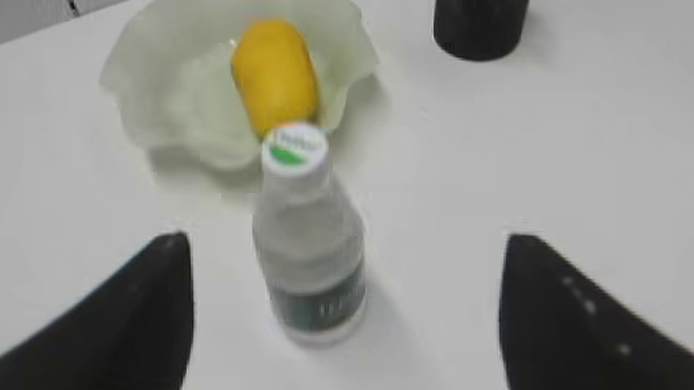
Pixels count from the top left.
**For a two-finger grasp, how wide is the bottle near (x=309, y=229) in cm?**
5.6 cm

